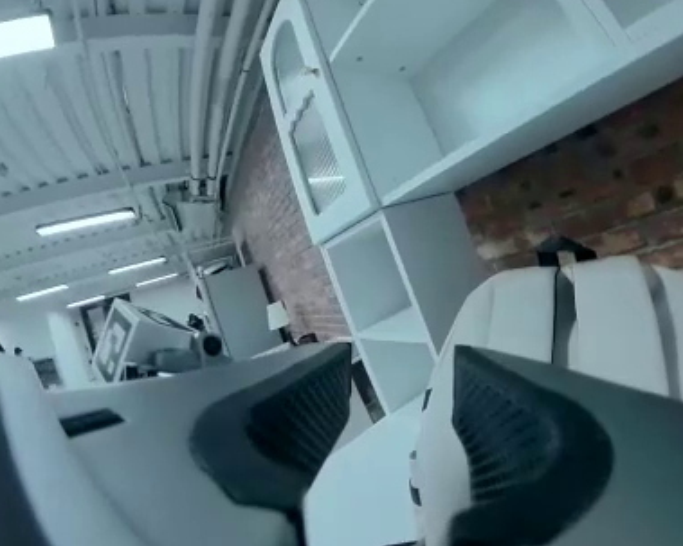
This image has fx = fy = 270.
Measured from the camera, point column 177, row 91 is 1.851 meters away.
Judging by eye, point column 274, row 325 is 2.055 meters from the camera.
From the lens, point column 328, row 53 is about 0.463 meters away.
Point column 440, row 287 sits 0.496 meters from the camera.
The depth of point column 519, row 325 is 0.236 meters.
Along the camera's viewing axis, point column 620, row 191 is 0.319 meters out.
The estimated depth of point column 357, row 96 from the camera is 0.479 meters.
